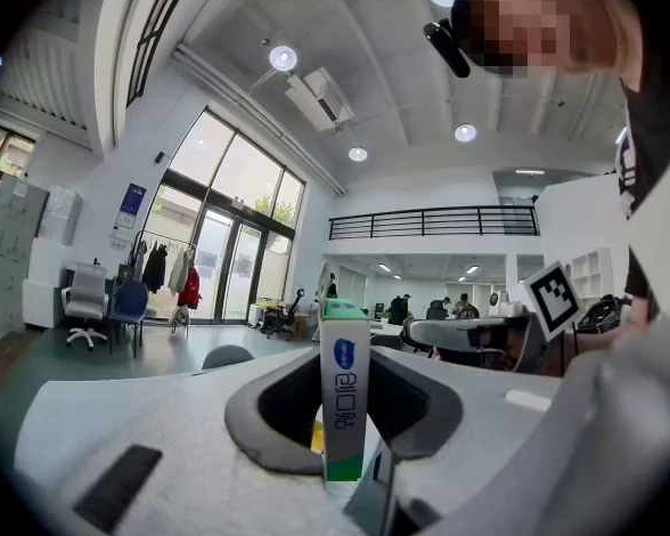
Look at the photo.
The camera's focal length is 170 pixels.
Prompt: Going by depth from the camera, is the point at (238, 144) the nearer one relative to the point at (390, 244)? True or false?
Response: True

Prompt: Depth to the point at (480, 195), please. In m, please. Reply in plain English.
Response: Close to 3.77 m.

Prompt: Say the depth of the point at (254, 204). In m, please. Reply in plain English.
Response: The camera is 4.03 m from the point at (254, 204).

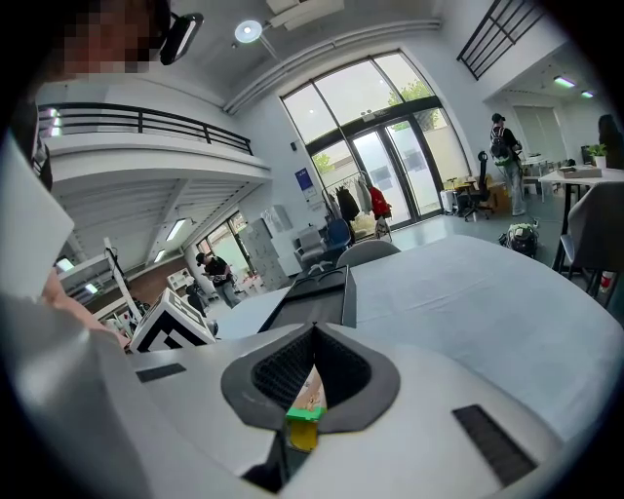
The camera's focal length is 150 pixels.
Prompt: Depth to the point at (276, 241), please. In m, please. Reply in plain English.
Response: Close to 3.47 m.

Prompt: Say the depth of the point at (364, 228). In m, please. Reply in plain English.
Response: The camera is 3.62 m from the point at (364, 228).

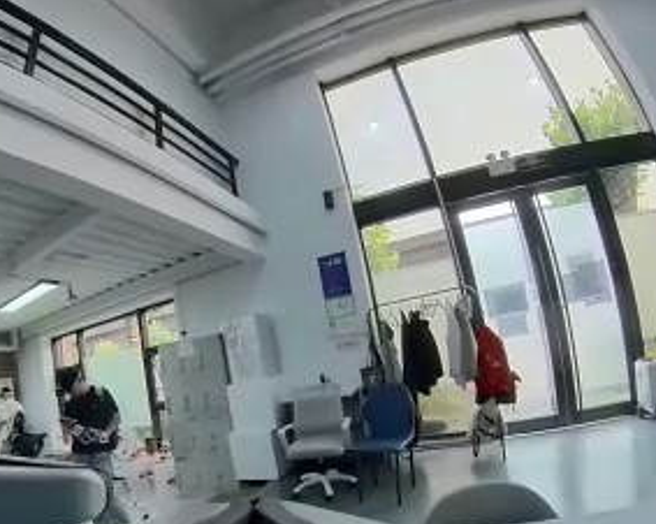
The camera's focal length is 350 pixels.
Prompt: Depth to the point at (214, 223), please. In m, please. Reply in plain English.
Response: Close to 3.16 m.

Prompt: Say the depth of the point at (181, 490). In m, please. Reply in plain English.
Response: The camera is 3.26 m from the point at (181, 490).

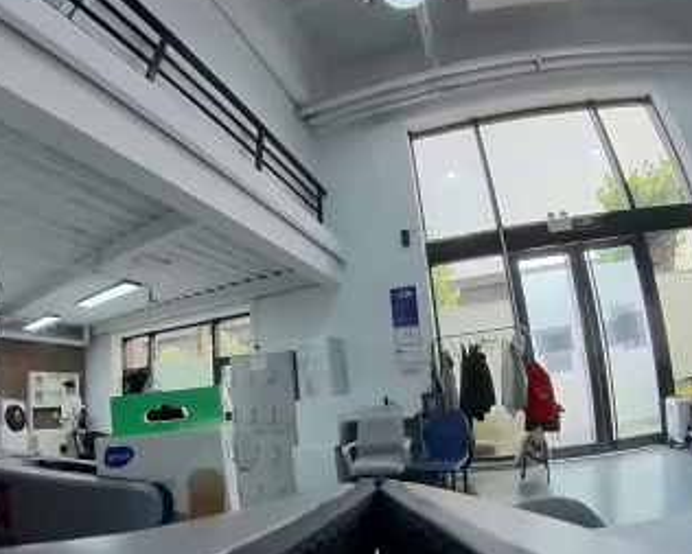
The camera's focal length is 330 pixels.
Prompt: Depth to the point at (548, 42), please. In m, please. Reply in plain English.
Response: Close to 3.71 m.

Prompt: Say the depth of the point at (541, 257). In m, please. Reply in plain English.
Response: The camera is 3.64 m from the point at (541, 257).

